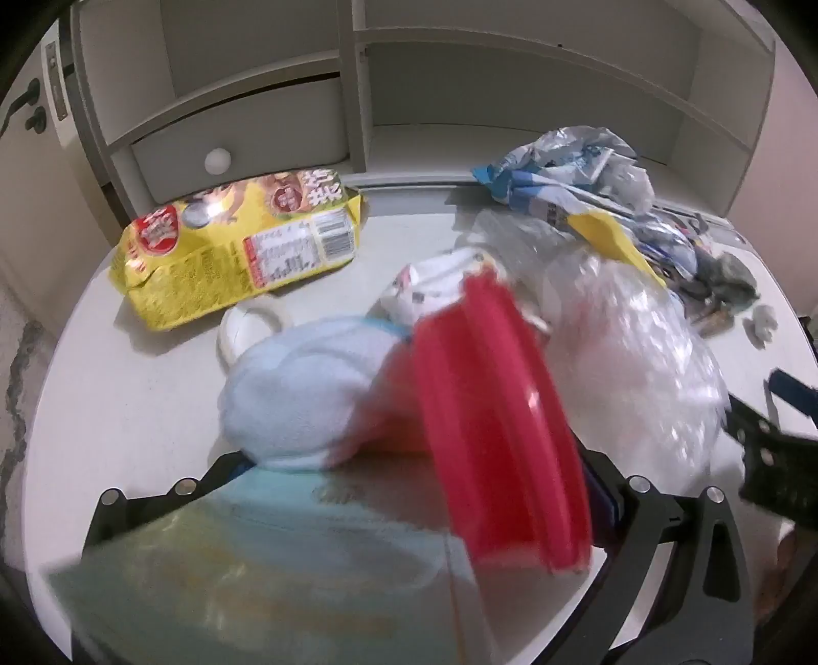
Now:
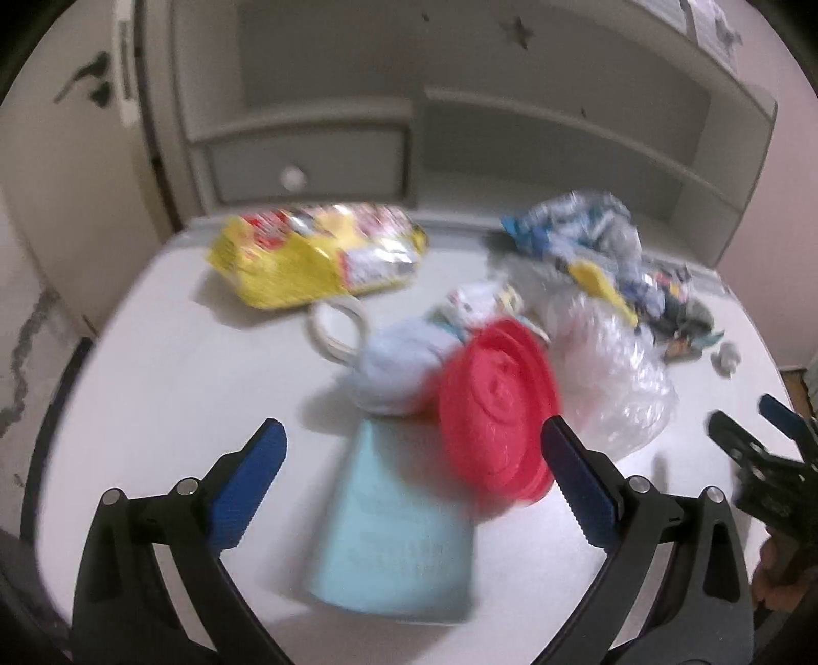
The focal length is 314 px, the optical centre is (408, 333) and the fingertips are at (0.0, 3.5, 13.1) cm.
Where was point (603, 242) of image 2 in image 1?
[603, 186]
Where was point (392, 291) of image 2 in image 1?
[324, 281]
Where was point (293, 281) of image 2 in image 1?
[191, 288]
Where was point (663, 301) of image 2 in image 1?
[695, 258]
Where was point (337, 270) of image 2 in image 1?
[243, 264]
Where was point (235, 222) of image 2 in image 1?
[128, 228]
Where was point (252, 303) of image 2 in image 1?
[149, 325]
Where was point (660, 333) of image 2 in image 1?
[691, 302]
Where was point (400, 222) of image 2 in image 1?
[327, 187]
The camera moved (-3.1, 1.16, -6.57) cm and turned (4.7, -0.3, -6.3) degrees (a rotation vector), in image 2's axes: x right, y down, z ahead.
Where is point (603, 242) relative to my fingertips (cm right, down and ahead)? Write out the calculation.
Same point in image 1: (603, 186)
Lens distortion: too large to triangulate
Estimated depth ≈ 26.3 cm
Right of the camera ≈ 19.6 cm
Down from the camera ≈ -9.2 cm
From the fingertips = (right, down, depth) − fingertips = (19.6, -9.2, 26.3) − (0.0, 3.5, 13.1) = (19.6, -12.7, 13.2) cm
Between the fingers? no
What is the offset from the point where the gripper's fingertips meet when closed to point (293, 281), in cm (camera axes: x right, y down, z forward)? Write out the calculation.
Same point in image 1: (191, 288)
Lens distortion: too large to triangulate
Estimated depth ≈ 20.5 cm
Right of the camera ≈ -8.0 cm
Down from the camera ≈ -3.6 cm
From the fingertips = (right, down, depth) − fingertips = (-8.0, -3.6, 20.5) − (0.0, 3.5, 13.1) = (-8.0, -7.1, 7.4) cm
Between the fingers? no
